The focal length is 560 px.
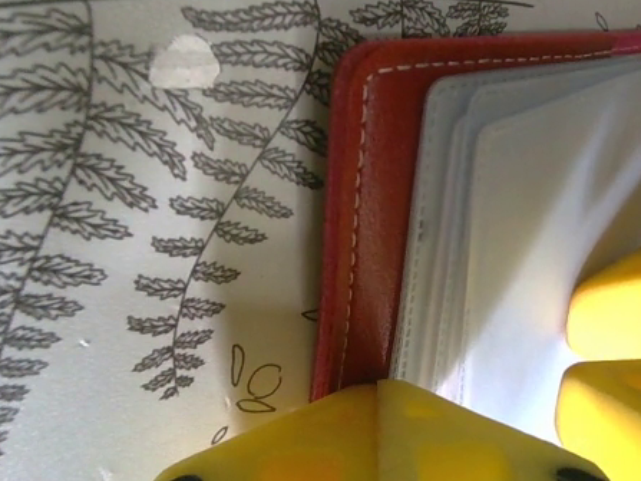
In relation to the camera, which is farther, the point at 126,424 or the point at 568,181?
the point at 568,181

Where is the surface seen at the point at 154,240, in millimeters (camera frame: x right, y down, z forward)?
(-19, 0, 66)

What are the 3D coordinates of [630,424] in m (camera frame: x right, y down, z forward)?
(0.043, 0.026, 0.076)

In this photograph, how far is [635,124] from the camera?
106mm

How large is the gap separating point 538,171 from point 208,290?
58 millimetres

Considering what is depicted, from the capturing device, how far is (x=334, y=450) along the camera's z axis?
0.233 feet

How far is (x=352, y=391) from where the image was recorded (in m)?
0.088

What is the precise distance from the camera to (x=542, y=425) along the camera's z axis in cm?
13.0

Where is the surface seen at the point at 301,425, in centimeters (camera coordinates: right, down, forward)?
(-0.2, 2.5, 7.8)

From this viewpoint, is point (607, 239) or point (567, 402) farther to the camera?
point (607, 239)

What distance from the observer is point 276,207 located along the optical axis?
74mm

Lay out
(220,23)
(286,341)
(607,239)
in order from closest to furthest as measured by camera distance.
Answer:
(220,23) → (286,341) → (607,239)

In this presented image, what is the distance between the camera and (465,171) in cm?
8.2

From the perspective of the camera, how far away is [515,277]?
0.099 meters

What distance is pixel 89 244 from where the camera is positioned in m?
0.063

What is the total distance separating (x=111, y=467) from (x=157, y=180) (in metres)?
0.039

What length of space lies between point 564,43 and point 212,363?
2.88 inches

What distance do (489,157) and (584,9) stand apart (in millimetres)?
36

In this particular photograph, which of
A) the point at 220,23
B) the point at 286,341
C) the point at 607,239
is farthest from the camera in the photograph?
the point at 607,239

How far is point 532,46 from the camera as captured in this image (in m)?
0.082

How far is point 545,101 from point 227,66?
54mm

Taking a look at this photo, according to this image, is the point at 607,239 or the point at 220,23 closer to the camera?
the point at 220,23
